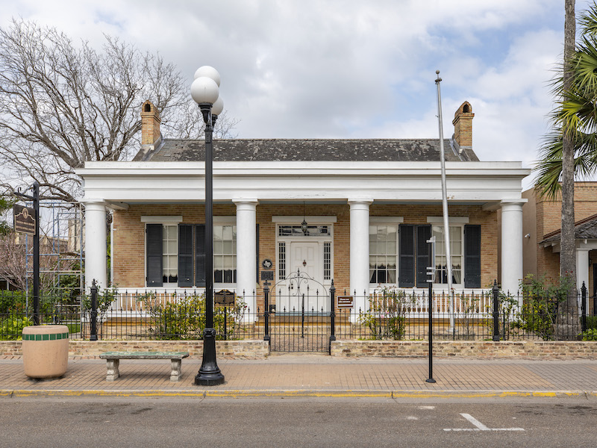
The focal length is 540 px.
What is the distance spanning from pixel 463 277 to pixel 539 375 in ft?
22.7

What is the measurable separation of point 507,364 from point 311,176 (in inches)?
276

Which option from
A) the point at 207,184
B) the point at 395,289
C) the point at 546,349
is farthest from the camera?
the point at 395,289

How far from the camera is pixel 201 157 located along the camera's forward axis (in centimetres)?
1798

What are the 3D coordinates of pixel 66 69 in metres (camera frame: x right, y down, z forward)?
(-11.31, -7.54, 26.37)

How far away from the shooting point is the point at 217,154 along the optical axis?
59.0ft

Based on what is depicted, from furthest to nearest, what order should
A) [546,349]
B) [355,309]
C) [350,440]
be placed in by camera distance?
[355,309] → [546,349] → [350,440]

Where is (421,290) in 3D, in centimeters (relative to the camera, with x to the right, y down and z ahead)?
(371, 202, 1611)

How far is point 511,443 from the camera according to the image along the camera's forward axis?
623 centimetres

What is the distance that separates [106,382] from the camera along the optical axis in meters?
9.22

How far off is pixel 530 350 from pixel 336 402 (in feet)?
16.5

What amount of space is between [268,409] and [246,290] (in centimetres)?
662

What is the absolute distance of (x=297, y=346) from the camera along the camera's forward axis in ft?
40.3

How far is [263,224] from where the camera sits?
16.7 meters

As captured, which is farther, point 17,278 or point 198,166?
point 17,278

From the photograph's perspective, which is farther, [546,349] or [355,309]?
[355,309]

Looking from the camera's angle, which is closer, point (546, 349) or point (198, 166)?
point (546, 349)

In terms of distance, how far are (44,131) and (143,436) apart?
23161 mm

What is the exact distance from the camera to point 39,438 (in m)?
6.50

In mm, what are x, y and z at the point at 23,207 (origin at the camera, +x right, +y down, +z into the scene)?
(-5411, -331, 10678)

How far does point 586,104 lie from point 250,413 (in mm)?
9456

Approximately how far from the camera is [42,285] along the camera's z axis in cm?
1870

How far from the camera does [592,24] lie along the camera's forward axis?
37.8ft
